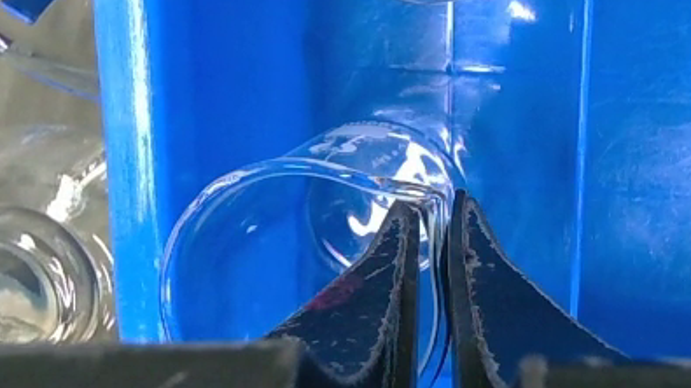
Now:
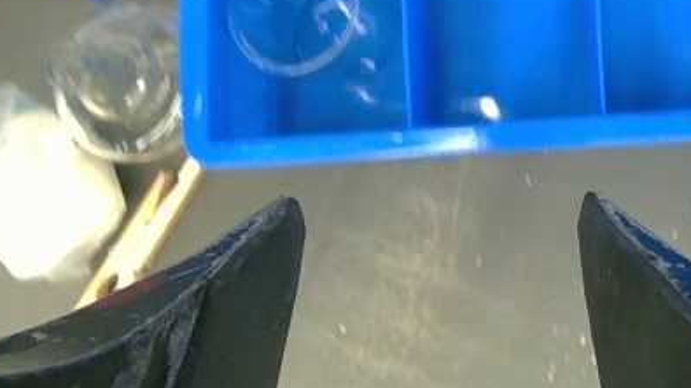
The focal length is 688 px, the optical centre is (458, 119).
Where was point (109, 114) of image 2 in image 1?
hidden
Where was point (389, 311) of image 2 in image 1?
out of view
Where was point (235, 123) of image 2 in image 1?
out of view
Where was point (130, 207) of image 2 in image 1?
hidden
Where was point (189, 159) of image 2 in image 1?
hidden
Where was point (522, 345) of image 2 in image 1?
out of view
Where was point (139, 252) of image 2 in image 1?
out of view
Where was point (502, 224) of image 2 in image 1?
out of view
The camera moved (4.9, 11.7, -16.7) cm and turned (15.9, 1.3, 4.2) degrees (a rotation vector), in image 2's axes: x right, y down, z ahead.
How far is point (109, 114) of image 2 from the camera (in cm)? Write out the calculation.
Same point in image 1: hidden, so can't triangulate
Depth by eye ≈ 31.7 cm
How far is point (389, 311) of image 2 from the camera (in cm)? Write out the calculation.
Same point in image 1: out of view, so can't triangulate
Depth by eye ≈ 35.2 cm
